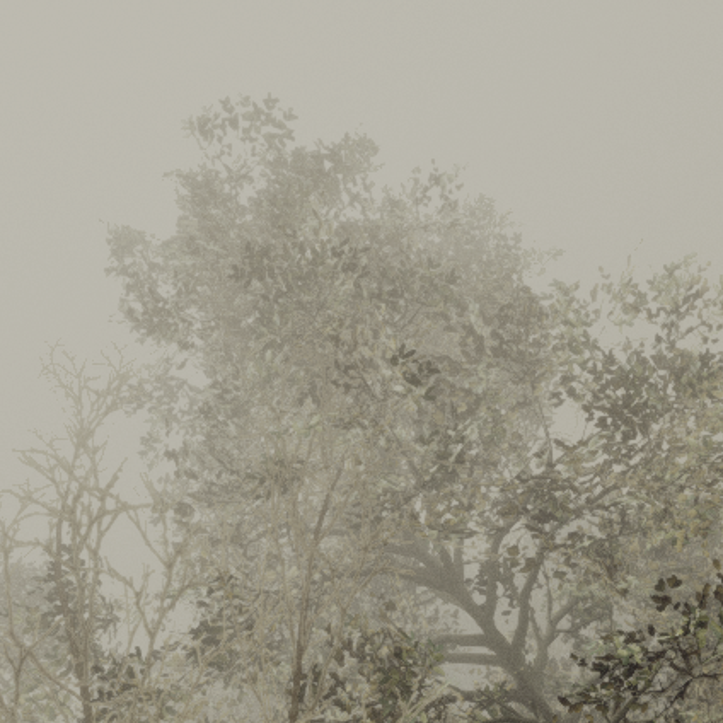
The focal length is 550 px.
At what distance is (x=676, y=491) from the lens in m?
7.00

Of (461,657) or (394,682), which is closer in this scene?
(394,682)

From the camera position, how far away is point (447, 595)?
994 cm

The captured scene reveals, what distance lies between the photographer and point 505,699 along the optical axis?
7.83 m

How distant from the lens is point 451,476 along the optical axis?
865cm

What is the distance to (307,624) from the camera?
6.07 m

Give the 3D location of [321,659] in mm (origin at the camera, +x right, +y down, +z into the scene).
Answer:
(-740, 5700, 9848)

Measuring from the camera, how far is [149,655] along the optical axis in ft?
17.4

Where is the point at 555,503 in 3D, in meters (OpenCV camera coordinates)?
(2.89, 2.14, 7.66)

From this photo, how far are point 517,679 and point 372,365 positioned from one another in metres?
6.08

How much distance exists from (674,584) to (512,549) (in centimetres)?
254

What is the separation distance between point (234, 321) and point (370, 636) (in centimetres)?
533

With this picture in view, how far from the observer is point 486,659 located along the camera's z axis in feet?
30.1

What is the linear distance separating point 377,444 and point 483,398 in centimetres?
181

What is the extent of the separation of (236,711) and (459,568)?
1308 centimetres

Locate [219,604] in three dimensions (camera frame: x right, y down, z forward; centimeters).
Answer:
(-188, 330, 715)

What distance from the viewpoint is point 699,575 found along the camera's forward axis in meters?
9.53

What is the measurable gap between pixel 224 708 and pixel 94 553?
15.0 meters
